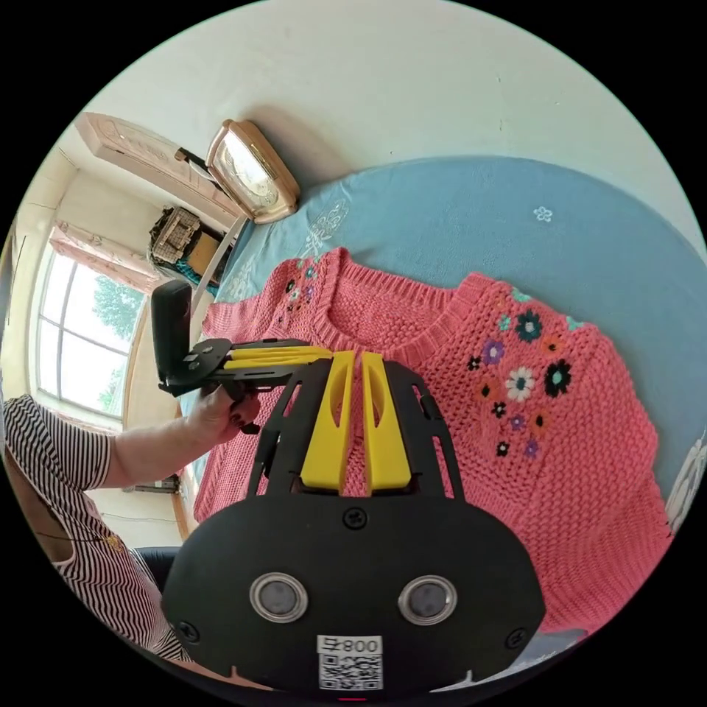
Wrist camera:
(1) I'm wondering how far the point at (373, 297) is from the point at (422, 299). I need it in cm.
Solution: 6.2
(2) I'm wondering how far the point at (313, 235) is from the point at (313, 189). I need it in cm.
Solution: 25.0
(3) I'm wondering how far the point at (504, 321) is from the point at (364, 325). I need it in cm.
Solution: 15.1
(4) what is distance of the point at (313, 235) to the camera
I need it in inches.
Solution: 15.3
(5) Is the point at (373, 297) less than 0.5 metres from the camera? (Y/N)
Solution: Y
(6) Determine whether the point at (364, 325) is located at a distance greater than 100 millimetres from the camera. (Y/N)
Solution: Y
